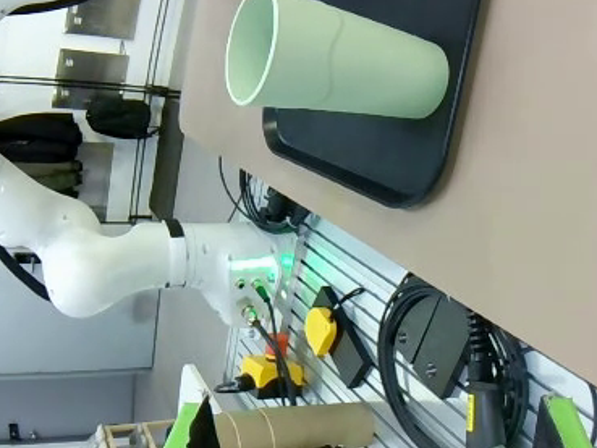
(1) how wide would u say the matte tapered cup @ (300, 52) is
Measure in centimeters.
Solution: Approximately 7.3 cm.
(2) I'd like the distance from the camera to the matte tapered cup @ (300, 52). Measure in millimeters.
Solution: About 366 mm from the camera.
